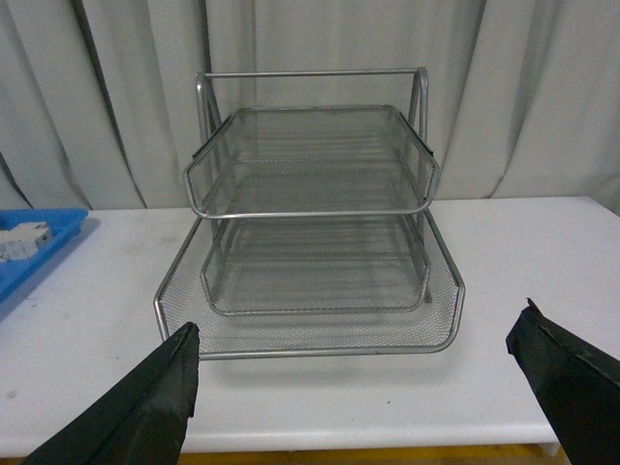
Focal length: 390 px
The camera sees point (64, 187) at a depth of 71.9 cm.
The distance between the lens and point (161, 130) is 65.5 cm.
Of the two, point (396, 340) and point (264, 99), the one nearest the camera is point (396, 340).
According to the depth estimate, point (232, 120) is 59.1 cm from the camera.
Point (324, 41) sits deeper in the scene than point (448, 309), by 24.8 cm.
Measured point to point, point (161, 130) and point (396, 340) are 53.6 cm apart.
